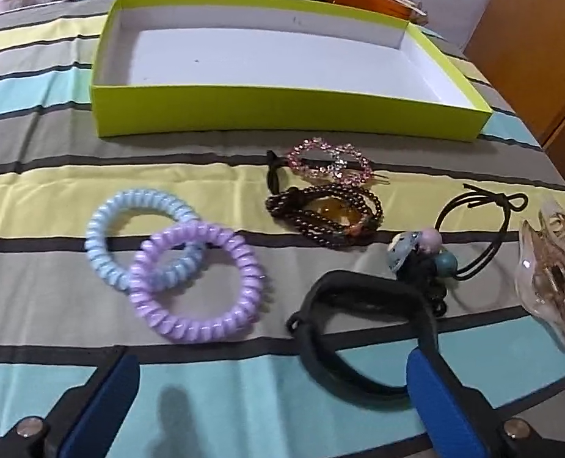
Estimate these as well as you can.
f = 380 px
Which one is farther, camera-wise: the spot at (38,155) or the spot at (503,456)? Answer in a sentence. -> In terms of distance to the camera, between the spot at (38,155) and the spot at (503,456) the larger belongs to the spot at (38,155).
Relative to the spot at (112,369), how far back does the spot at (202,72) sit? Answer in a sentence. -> The depth of the spot at (202,72) exceeds that of the spot at (112,369) by 15.1 centimetres.
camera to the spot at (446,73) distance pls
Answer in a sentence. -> Seen from the camera, the spot at (446,73) lies at a depth of 29.1 centimetres.
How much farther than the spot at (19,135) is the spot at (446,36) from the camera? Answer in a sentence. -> Along the optical axis, the spot at (446,36) is offset behind the spot at (19,135) by 108.3 centimetres.
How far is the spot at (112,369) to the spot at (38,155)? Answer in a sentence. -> The direct distance between the spot at (112,369) and the spot at (38,155) works out to 14.5 centimetres.
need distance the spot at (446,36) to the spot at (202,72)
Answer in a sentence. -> In the real scene, the spot at (446,36) and the spot at (202,72) are separated by 141.4 centimetres, point to point.
